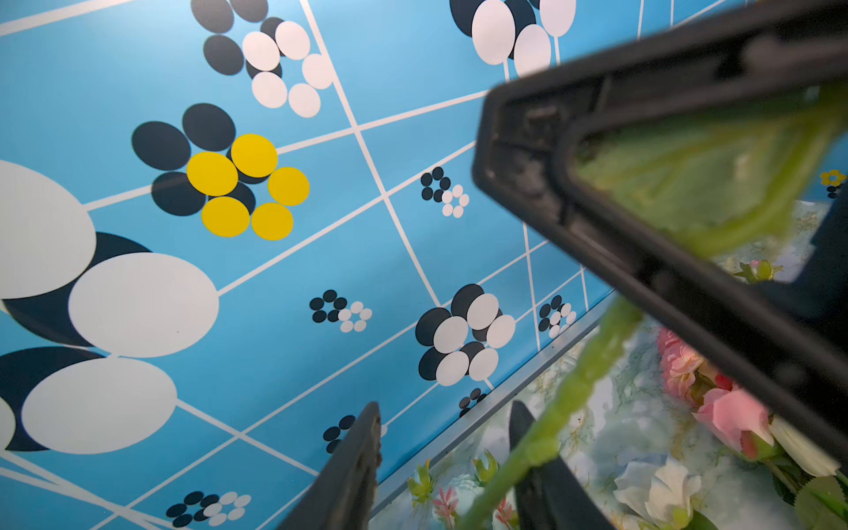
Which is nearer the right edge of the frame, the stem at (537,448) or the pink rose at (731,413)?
the pink rose
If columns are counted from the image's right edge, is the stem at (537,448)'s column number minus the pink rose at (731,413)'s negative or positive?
positive
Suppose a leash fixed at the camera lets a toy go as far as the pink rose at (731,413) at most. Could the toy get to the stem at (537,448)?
yes
